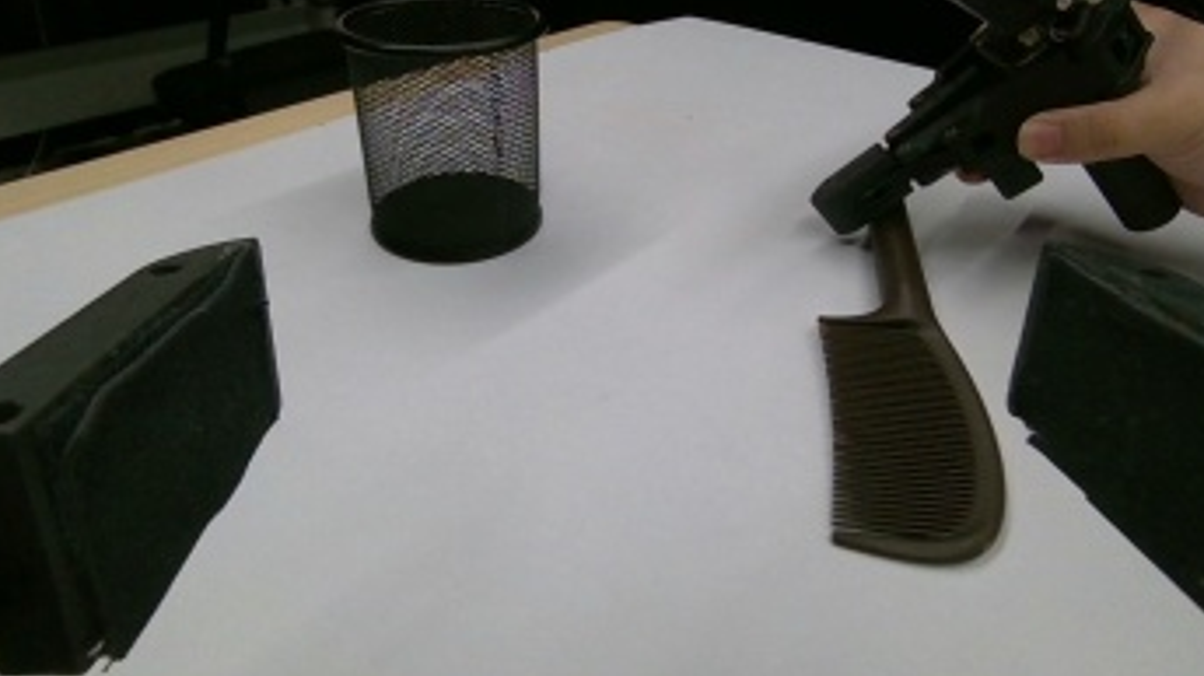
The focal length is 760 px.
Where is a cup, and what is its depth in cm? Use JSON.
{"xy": [453, 183], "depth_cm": 32.4}
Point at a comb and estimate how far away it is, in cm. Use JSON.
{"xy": [918, 457], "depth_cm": 24.3}
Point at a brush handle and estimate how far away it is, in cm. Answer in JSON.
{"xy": [890, 232], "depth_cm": 34.2}
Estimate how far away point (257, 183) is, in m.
0.410
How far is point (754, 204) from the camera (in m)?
0.399
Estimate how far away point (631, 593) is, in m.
0.204
